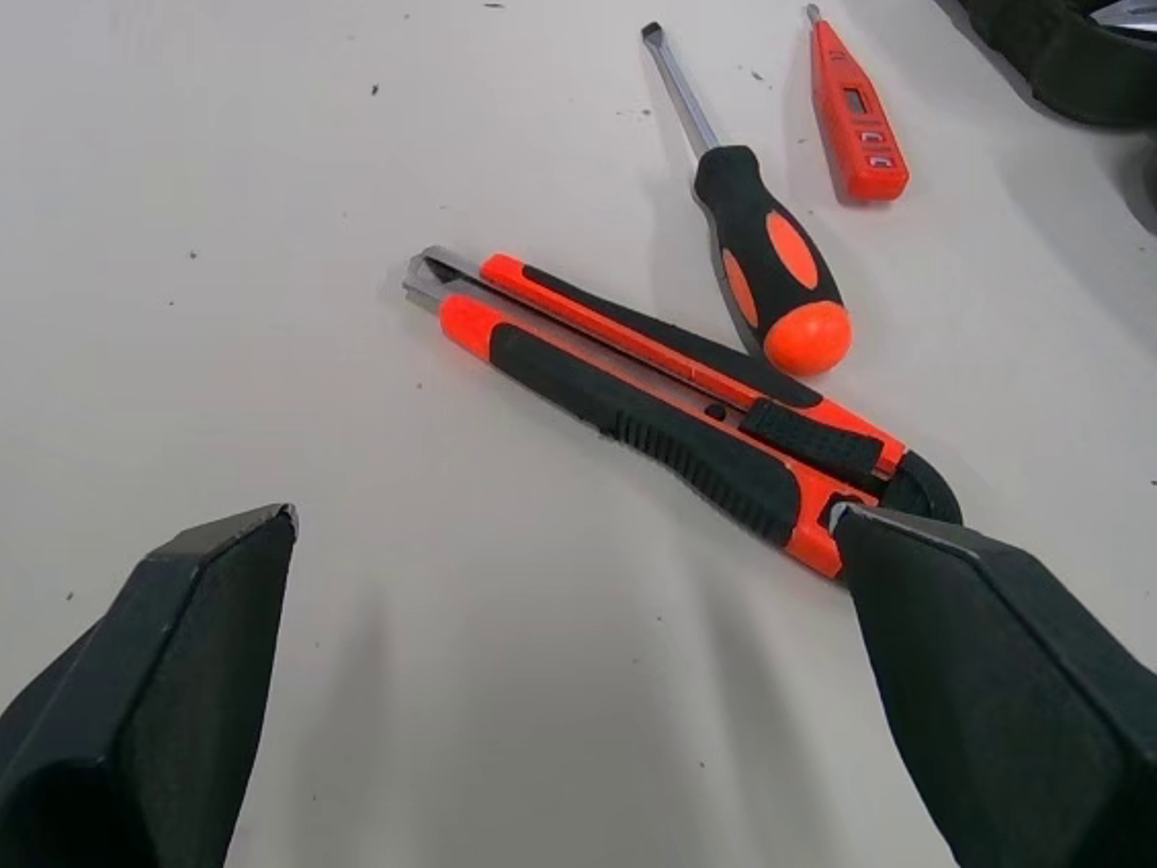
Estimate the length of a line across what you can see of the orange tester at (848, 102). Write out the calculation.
Real size ≈ 1.8 cm
Edges: (820, 113), (876, 92)
Apparent size = √((876 - 820)² + (113 - 92)²) = 60 px
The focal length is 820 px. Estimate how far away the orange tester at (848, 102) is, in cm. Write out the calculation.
Depth = focal length · real size / apparent size = 820 · 1.8 / 60 = 24.6 cm
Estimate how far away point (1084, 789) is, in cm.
6.1
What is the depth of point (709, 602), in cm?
17.9
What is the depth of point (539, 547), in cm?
18.7
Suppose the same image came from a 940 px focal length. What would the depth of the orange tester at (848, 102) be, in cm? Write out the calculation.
Depth = focal length · real size / apparent size = 940 · 1.8 / 60 = 28.2 cm
